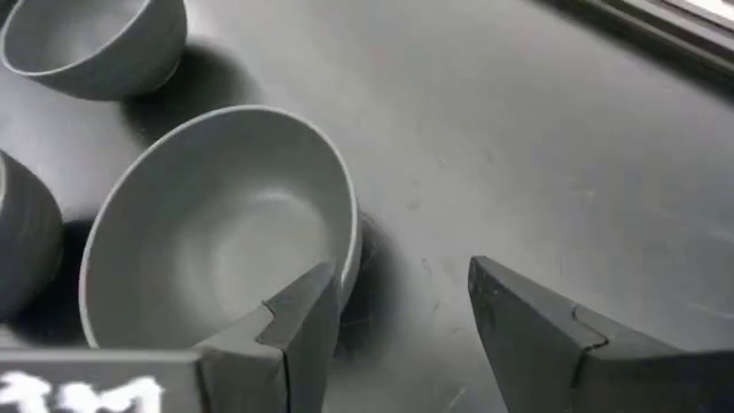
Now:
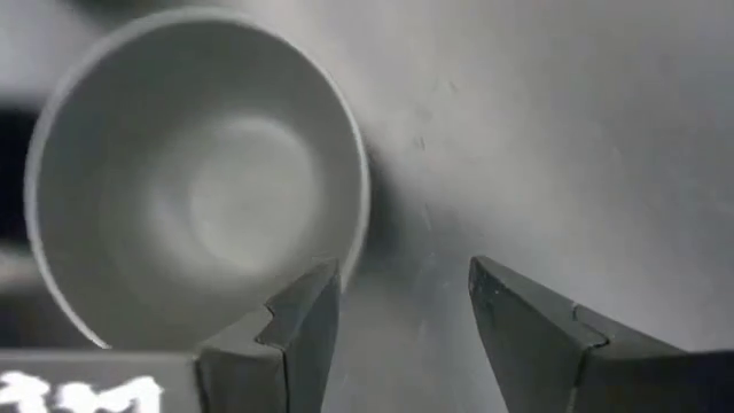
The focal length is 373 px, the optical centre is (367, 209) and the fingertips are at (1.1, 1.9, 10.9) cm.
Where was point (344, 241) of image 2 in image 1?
[342, 250]
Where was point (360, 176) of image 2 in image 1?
[351, 215]
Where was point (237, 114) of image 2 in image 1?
[261, 187]
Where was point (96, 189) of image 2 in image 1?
[139, 247]
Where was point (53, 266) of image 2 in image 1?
[89, 303]
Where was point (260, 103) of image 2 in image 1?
[278, 175]
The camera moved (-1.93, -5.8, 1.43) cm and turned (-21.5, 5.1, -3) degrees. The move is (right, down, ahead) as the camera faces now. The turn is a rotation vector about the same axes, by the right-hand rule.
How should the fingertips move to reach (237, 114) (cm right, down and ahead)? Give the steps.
Same point in image 1: (261, 187)
Lens distortion: small
Without the rotation = (261, 187) rotated by (21.5, -5.1, 3) degrees = (216, 25)
Shift in y = 25 - 114 = -89 px
Pixels from centre = 25 - 209 = -184 px
Depth = (focal length * move down - pixels from centre * move ahead) / shift = (373 * (-5.8) - (-184) * 1.43) / (-89) = (-2163.4 - (-263.12)) / (-89) = -1900.28 / (-89) = 21.4 cm
Right of the camera = (x - centre x) * depth / focal length = (237 - 367) * 21.4 / 373 = -7.5 cm
Down from the camera = (y - centre y) * depth / focal length = (114 - 209) * 21.4 / 373 = -5.5 cm
Offset = (right, down, depth) - fingertips = (-7.5, -5.5, 21.4) - (1.1, 1.9, 10.9) = (-8.6, -7.4, 10.5) cm
Would the fingertips close on that exact spot? no
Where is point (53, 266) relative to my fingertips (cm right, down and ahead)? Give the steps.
Same point in image 1: (89, 303)
Lens distortion: small
Without the rotation = (89, 303) rotated by (21.5, -5.1, 3) degrees = (38, 146)
Shift in y = 146 - 266 = -120 px
Pixels from centre = 146 - 209 = -63 px
Depth = (focal length * move down - pixels from centre * move ahead) / shift = (373 * (-5.8) - (-63) * 1.43) / (-120) = (-2163.4 - (-90.09)) / (-120) = -2073.31 / (-120) = 17.3 cm
Right of the camera: about -14.8 cm
Down from the camera: about 2.7 cm
Offset = (right, down, depth) - fingertips = (-14.8, 2.7, 17.3) - (1.1, 1.9, 10.9) = (-15.9, 0.8, 6.4) cm
Would the fingertips close on that exact spot? no
